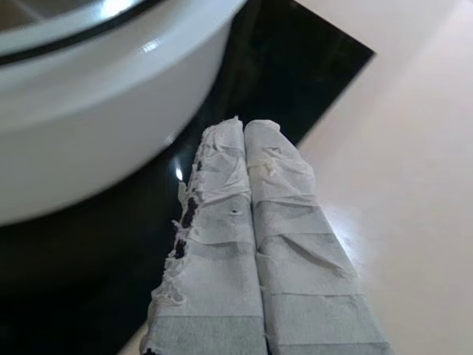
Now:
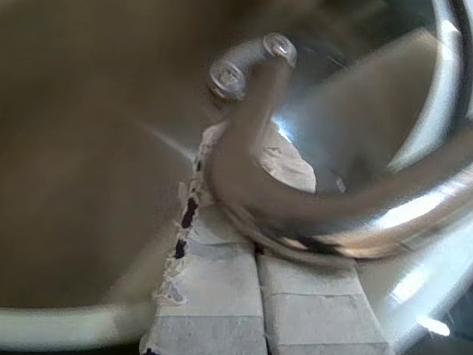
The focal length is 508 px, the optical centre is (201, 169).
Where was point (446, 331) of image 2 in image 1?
hidden
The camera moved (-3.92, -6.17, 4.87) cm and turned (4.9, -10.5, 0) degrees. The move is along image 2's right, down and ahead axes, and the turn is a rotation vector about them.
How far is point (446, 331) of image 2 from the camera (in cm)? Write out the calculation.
In image 1: hidden, so can't triangulate
Depth ≈ 24.9 cm
